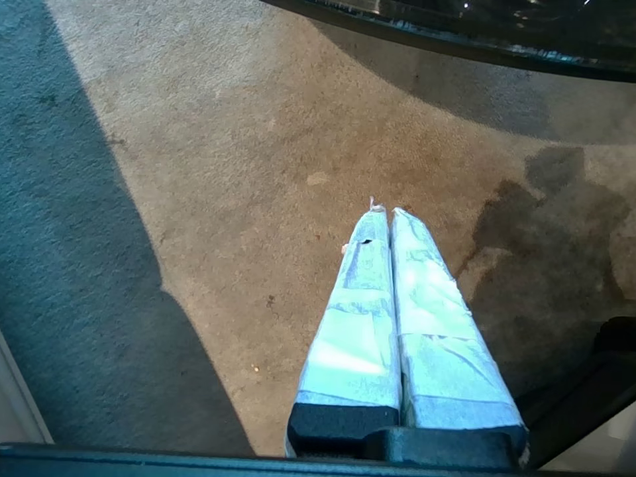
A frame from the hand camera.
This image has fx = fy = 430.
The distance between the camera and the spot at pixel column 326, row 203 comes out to 0.577 meters.
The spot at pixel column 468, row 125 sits 0.555 meters from the camera.
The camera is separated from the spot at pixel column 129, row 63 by 0.600 meters.
